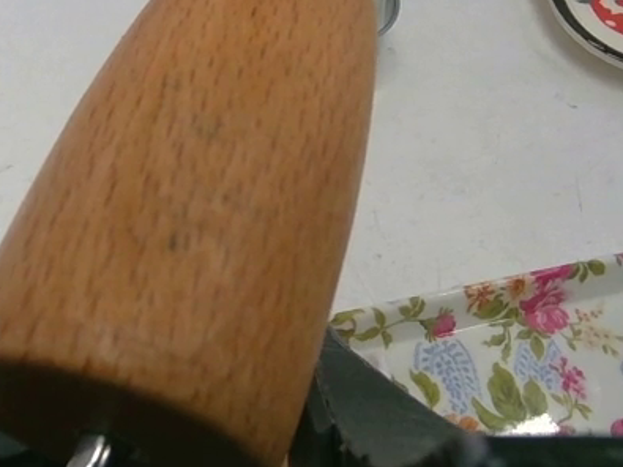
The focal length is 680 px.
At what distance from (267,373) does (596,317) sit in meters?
0.249

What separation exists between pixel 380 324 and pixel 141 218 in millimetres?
201

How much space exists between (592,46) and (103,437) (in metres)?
0.337

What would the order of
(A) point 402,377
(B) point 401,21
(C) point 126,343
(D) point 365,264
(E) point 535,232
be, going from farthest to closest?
(B) point 401,21, (E) point 535,232, (D) point 365,264, (A) point 402,377, (C) point 126,343

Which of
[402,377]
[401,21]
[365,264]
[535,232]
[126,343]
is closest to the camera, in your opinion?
[126,343]

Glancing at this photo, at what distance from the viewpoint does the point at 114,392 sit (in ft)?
0.198

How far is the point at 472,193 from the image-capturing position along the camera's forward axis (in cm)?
30.4

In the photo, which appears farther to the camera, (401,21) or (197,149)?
(401,21)

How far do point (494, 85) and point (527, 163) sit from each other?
4.7 cm

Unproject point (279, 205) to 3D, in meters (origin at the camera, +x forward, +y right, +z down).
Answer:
(0.072, -0.003, -0.003)

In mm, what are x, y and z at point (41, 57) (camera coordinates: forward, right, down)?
(299, -123, -80)

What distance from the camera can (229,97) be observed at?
0.075 metres

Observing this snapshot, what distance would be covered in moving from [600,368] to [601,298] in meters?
0.031

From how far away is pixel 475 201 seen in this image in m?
0.302

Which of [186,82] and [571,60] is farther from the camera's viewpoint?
[571,60]

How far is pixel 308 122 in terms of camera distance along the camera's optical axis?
0.259ft

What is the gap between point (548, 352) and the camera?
0.270m

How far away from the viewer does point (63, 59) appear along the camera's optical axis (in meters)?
0.301

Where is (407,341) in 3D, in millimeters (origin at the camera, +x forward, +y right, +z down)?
(261, 35, 40)

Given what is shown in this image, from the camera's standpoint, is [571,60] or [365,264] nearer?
[365,264]

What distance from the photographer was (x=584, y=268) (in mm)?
285

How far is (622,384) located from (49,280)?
0.835 feet

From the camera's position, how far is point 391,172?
30.2 cm
